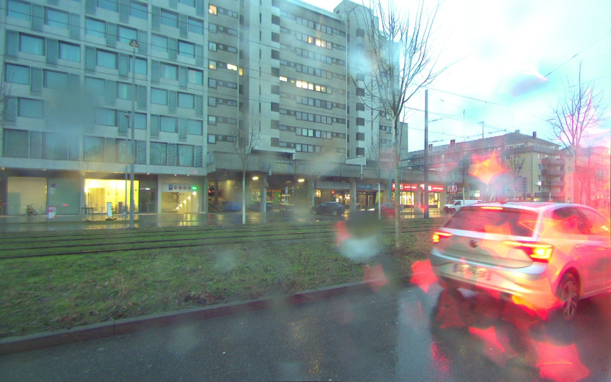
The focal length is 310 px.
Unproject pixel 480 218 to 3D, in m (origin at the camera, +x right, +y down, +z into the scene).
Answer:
(2.30, 0.33, 4.19)

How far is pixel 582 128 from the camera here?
40.5 ft

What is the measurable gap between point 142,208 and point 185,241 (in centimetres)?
2971

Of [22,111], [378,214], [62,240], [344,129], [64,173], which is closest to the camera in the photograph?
[62,240]

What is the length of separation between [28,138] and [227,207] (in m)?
19.8

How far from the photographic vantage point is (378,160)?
22377 mm

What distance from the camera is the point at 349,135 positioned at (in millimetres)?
61626

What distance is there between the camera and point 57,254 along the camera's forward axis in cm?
685

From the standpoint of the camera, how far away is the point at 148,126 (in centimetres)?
3317

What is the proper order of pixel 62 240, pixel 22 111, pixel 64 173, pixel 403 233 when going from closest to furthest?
pixel 62 240
pixel 403 233
pixel 22 111
pixel 64 173

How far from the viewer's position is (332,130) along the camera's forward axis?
196ft

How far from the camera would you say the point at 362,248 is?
8.29 m

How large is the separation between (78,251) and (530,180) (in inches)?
3744

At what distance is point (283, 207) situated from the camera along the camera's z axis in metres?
35.0

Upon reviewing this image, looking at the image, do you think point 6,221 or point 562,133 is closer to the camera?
point 562,133

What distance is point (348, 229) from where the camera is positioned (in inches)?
500

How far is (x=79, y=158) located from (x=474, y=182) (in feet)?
206

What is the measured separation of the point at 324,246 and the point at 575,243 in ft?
17.8

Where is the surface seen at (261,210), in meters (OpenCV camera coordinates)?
(-5.92, 2.17, 39.97)

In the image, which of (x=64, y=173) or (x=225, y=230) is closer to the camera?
(x=225, y=230)

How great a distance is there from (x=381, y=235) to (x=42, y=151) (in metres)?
33.0

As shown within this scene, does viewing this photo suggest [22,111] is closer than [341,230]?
No

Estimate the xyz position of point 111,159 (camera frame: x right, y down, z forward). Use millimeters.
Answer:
(-19729, -3264, 31459)
